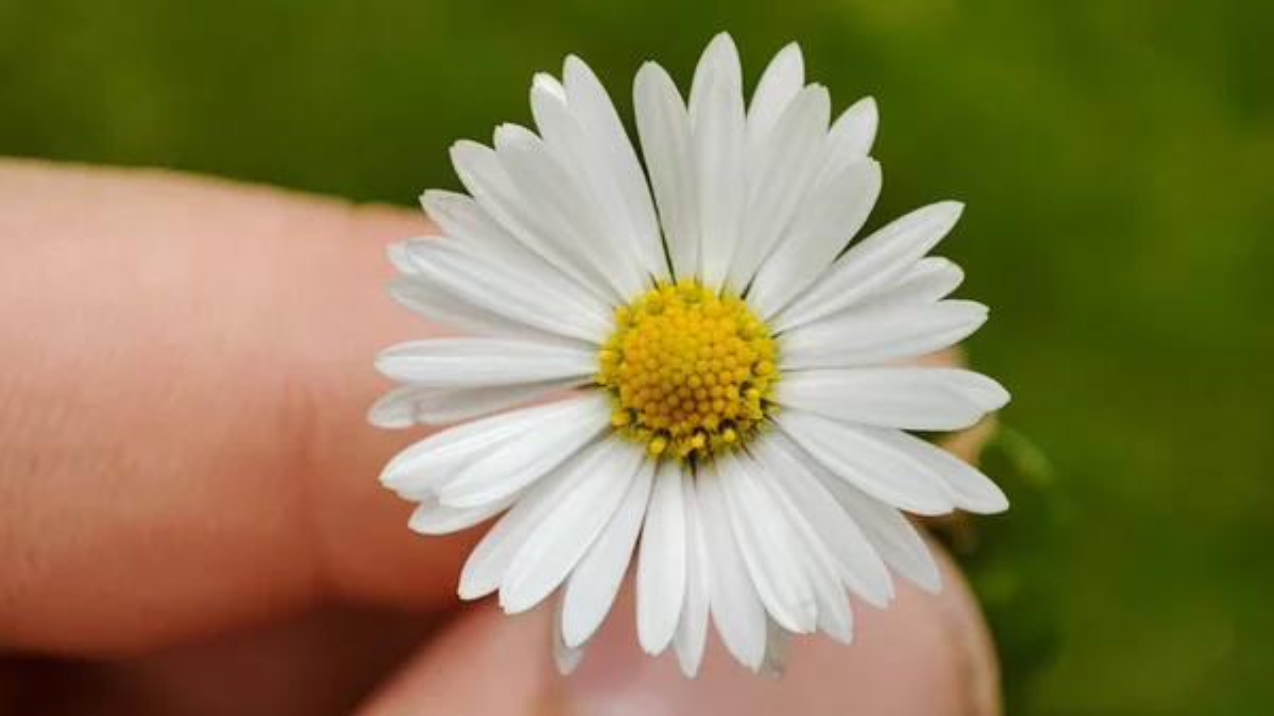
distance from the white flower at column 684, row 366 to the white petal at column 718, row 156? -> 0.8 centimetres
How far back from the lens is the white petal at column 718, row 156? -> 7.7 centimetres
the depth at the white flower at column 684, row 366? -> 7.9 centimetres
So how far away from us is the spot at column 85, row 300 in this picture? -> 9.5 centimetres
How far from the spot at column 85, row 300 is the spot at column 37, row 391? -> 0.5 centimetres
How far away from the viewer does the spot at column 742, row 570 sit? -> 7.7 centimetres
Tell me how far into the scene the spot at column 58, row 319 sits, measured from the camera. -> 9.4 centimetres
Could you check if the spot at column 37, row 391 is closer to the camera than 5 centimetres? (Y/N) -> N
